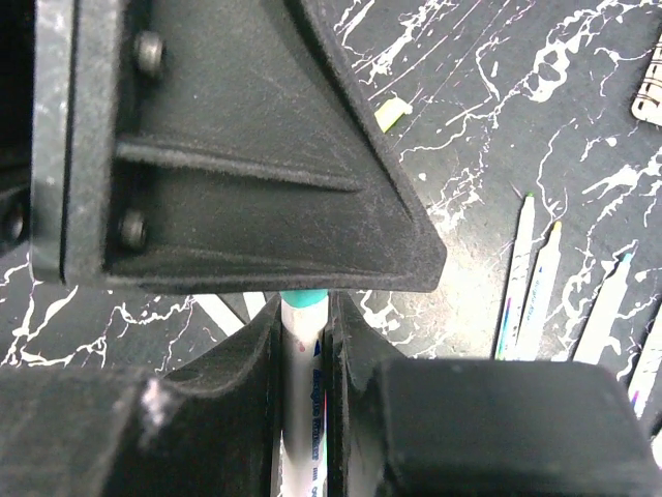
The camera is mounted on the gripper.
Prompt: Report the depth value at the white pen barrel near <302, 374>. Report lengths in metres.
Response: 0.111

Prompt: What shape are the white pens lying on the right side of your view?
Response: Long, thin cylinders

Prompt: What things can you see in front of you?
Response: I can see several white markers, part of a spiral-bound notepad, a dark marbled surface with white veins, and black gripper parts.

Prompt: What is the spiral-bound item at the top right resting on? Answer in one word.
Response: Table

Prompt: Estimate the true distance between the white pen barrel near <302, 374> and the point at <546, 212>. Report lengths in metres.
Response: 0.227

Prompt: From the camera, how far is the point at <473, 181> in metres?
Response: 0.276

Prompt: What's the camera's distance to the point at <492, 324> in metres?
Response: 0.270

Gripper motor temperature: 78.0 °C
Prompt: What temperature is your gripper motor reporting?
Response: My gripper motor is reporting 78.0 °C.

